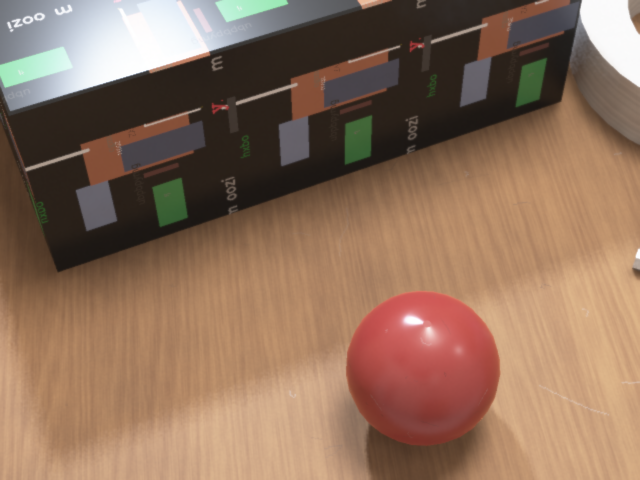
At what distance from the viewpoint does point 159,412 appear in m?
0.341

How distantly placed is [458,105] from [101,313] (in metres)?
0.138

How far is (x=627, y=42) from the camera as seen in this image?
0.403 m

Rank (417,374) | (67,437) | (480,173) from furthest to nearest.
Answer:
(480,173) > (67,437) > (417,374)

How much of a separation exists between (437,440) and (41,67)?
5.97 inches

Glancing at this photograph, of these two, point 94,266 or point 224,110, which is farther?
point 94,266

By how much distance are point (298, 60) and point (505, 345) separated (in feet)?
0.350

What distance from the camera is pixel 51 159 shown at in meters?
0.335

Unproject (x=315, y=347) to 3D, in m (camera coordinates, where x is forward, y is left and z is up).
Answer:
(0.354, 0.001, -0.033)

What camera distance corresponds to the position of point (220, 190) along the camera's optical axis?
37.6 cm

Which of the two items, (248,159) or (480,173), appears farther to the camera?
(480,173)

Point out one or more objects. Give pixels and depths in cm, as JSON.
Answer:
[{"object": "ball", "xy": [423, 368], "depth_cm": 30.2}]

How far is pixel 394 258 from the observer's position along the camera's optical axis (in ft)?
1.231

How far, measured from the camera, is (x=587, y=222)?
1.259ft

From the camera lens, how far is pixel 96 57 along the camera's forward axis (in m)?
0.330

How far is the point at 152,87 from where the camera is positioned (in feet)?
1.087

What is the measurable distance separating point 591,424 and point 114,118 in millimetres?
164

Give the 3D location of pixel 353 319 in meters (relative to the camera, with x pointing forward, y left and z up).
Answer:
(0.360, -0.010, -0.025)
